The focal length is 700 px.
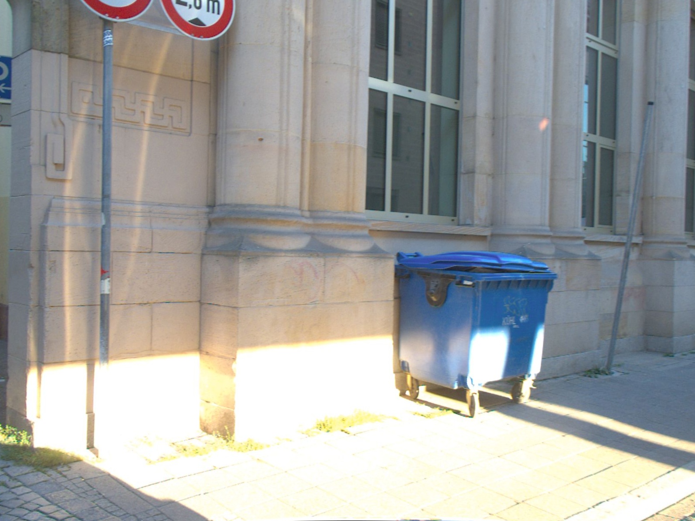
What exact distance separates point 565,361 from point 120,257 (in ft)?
16.9

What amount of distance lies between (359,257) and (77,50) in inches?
99.7

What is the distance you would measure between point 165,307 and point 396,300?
1.95 meters

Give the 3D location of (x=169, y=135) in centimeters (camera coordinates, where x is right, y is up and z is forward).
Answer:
(-131, 88, 517)

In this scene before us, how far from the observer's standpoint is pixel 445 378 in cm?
620

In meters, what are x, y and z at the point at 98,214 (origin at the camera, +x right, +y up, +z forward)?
(-1.69, 0.30, 4.77)

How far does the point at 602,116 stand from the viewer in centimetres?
1005

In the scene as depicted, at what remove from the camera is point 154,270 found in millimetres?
5006

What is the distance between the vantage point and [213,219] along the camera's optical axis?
5.30 meters

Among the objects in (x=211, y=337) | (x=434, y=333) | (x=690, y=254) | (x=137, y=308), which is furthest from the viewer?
(x=690, y=254)

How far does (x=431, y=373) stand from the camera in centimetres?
628

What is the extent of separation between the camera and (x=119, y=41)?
4.93 m

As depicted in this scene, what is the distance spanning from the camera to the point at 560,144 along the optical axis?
816 cm

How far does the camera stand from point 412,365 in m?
6.54

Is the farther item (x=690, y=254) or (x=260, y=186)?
(x=690, y=254)

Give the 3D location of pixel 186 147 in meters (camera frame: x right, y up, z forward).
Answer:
(-1.21, 0.81, 5.27)

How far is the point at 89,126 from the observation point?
4784 mm

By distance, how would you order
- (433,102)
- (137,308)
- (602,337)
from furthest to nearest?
1. (602,337)
2. (433,102)
3. (137,308)

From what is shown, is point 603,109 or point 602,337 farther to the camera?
point 603,109

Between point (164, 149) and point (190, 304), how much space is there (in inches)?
43.4

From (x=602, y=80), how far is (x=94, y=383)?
8178 millimetres

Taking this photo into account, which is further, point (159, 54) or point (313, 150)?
point (313, 150)

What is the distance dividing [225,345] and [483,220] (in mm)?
3778
